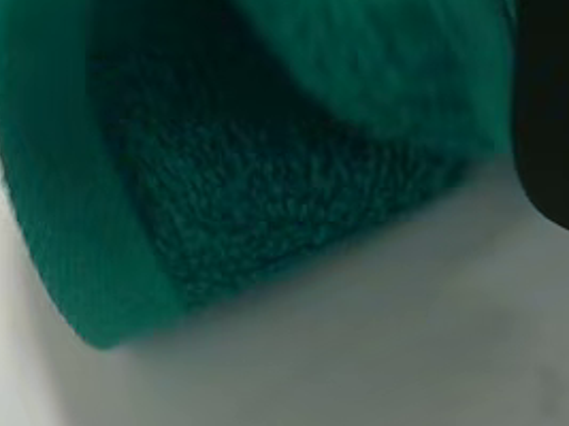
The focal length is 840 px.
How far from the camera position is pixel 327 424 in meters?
0.121

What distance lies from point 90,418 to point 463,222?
7.1cm

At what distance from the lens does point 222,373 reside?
137mm

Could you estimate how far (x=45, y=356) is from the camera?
16.3 cm

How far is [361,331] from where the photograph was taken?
13.0cm

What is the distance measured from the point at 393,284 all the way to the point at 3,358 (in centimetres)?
8.5

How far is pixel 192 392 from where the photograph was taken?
0.137 meters

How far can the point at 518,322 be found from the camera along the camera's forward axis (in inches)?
4.65

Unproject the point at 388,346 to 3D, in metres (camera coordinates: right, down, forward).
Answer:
(0.015, 0.019, 0.125)

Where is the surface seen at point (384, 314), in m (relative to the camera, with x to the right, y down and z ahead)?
(0.015, 0.015, 0.130)

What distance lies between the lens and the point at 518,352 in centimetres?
11.5

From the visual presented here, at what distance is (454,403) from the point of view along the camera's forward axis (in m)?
0.114

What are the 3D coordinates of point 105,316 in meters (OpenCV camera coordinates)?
(-0.030, 0.017, 0.140)

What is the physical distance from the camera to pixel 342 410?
0.399ft
